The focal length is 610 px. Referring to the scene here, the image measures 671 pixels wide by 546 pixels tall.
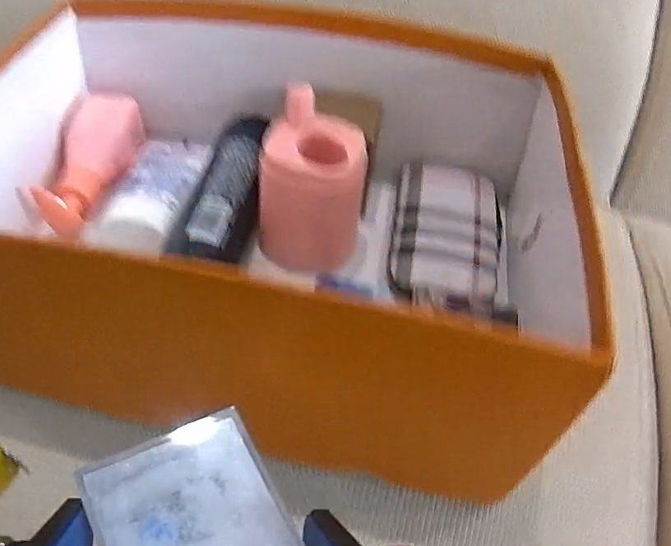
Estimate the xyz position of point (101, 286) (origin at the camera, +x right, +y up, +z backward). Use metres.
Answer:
(-0.079, -0.003, -0.197)

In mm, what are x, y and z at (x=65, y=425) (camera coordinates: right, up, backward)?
(-132, -74, -272)

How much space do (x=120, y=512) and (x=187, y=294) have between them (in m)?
0.09

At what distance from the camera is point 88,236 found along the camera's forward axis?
0.33m

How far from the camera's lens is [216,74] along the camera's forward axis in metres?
0.35

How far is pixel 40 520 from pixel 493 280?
25.7cm

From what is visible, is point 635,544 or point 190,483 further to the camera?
point 635,544

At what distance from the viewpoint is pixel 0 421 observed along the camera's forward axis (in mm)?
271

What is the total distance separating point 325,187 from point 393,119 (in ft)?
0.31

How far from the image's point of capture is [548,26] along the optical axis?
0.38m

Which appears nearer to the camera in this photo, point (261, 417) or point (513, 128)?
point (261, 417)

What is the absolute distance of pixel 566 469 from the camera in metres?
0.29

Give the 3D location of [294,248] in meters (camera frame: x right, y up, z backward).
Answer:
(-0.021, 0.013, -0.319)

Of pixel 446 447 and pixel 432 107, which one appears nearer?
pixel 446 447

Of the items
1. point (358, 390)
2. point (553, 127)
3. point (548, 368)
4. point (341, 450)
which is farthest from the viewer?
point (553, 127)

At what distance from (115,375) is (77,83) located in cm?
21.1

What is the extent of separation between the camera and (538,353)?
17.9 centimetres

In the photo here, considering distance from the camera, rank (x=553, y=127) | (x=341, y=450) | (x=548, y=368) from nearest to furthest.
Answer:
(x=548, y=368)
(x=341, y=450)
(x=553, y=127)

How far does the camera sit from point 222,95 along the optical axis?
0.36 m

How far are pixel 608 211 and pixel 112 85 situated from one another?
0.37 m

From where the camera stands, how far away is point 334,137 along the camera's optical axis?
11.95 inches

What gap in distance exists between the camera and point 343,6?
40.0cm

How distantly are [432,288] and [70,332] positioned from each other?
17.6 cm
